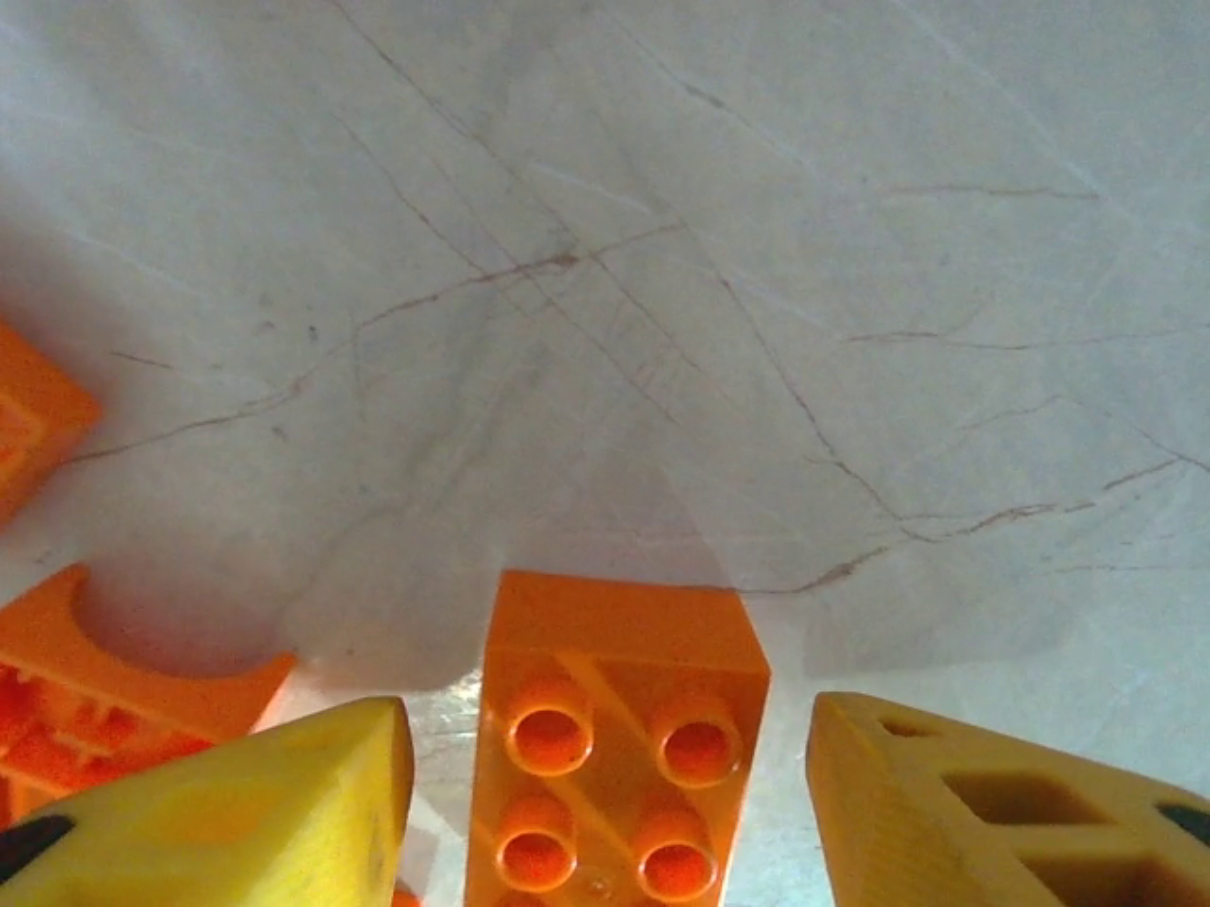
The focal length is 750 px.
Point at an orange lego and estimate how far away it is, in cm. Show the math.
Location: (624, 688)
Edge pixels: (480, 738), (751, 761)
Span in the image = √((751 - 480)² + (761 - 738)²) = 272 px
Physical span ≈ 3.0 cm
Depth = focal length · physical span / span in the image = 750 · 3.0 / 272 = 8.3 cm
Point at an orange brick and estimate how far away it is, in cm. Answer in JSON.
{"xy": [48, 410], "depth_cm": 7.8}
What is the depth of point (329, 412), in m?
0.091
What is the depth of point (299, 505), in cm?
9.4
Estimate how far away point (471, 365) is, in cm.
9.0
